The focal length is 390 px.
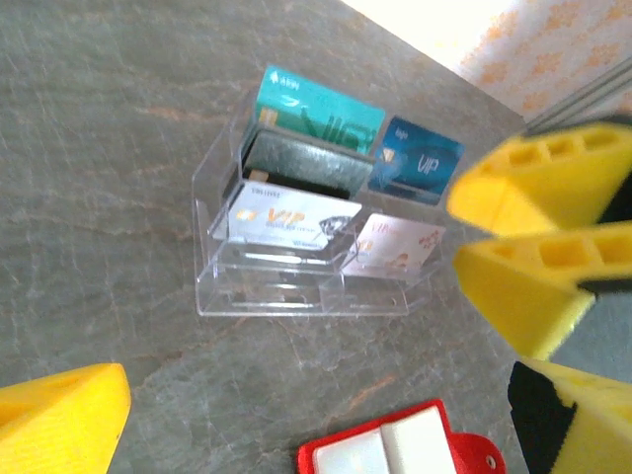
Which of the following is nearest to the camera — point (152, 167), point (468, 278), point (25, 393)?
point (25, 393)

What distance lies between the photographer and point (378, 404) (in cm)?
29.7

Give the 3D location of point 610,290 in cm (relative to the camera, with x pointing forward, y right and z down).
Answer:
(9.4, 7.3, 1.3)

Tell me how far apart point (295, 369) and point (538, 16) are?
678mm

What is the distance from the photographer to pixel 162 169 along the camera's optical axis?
10.82 inches

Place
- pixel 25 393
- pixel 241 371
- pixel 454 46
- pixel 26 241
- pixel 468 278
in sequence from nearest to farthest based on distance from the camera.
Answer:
1. pixel 25 393
2. pixel 468 278
3. pixel 26 241
4. pixel 241 371
5. pixel 454 46

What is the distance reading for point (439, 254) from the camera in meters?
0.425

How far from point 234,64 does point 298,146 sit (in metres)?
0.193

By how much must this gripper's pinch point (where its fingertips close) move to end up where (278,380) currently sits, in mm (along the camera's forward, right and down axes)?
(166, -23, 61)

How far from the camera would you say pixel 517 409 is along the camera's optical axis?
0.294ft

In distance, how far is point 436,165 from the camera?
306 millimetres

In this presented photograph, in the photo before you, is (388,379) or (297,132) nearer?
(297,132)

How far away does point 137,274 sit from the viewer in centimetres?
23.6

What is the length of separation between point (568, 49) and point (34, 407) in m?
0.869

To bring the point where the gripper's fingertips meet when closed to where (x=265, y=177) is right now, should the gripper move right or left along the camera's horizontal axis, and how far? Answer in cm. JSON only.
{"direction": "left", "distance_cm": 2.8}

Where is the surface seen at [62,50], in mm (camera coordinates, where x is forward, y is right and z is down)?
(269, -174, -131)

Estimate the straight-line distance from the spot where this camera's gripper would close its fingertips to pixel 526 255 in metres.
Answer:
0.071

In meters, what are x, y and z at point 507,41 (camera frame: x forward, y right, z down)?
(0.652, 0.332, -0.332)

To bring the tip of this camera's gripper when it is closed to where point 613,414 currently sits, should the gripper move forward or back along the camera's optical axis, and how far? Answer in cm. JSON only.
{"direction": "back", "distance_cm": 2.9}

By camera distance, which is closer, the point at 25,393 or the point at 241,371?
the point at 25,393

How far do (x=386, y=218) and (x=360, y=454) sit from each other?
163 millimetres

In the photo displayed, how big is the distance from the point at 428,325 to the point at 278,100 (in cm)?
25.5

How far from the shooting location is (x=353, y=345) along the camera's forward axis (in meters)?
0.307

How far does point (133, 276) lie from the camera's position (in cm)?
23.4

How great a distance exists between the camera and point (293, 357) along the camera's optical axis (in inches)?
10.73

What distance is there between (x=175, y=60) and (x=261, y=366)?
0.257 meters

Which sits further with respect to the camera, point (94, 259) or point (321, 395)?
point (321, 395)
